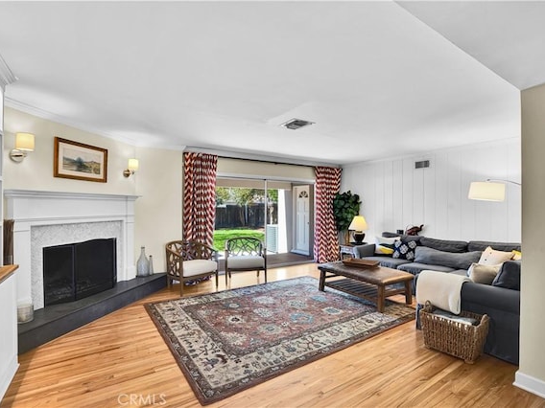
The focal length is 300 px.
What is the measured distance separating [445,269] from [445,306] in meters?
1.88

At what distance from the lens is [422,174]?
5.65 metres

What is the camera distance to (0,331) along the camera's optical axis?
2121 millimetres

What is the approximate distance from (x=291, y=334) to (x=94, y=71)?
2.94 m

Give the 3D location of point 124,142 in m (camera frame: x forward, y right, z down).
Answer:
(4.58, -2.22, -0.93)

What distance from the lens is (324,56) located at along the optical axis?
2066 millimetres

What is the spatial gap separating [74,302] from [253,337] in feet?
7.22

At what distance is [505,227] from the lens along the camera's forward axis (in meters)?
4.53

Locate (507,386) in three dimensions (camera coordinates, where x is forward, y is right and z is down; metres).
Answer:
(2.15, 1.72, 1.34)

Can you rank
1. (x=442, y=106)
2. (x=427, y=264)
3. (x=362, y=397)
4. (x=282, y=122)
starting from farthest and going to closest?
(x=427, y=264)
(x=282, y=122)
(x=442, y=106)
(x=362, y=397)

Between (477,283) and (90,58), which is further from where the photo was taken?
(477,283)

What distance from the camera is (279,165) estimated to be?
21.5 feet

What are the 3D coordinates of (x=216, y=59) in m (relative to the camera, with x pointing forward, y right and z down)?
(2.15, -0.40, -1.03)

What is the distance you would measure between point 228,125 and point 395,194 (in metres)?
3.94

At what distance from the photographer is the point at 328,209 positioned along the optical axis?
23.2 feet

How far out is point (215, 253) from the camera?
5.11 meters

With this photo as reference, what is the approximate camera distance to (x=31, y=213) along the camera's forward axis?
127 inches

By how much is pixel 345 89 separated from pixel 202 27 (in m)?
1.39

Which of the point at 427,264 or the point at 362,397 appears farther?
the point at 427,264

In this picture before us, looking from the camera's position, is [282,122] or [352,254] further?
[352,254]

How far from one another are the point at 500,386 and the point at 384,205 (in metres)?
4.52

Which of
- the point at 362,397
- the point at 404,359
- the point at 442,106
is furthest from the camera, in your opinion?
the point at 442,106

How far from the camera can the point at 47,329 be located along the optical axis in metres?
2.98
